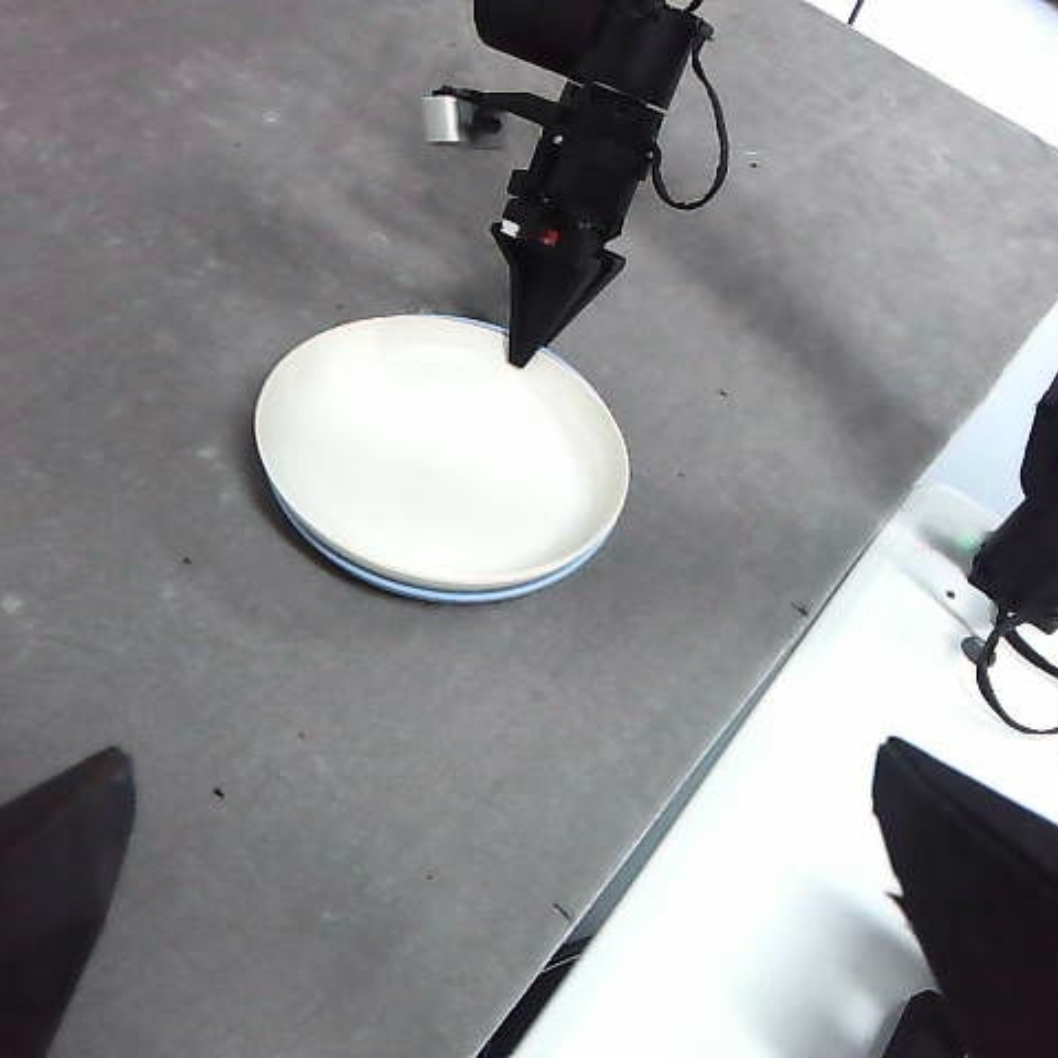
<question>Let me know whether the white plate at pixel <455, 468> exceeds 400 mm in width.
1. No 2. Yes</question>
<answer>1. No</answer>
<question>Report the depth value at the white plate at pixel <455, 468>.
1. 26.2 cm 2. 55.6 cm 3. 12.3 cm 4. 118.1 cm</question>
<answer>2. 55.6 cm</answer>
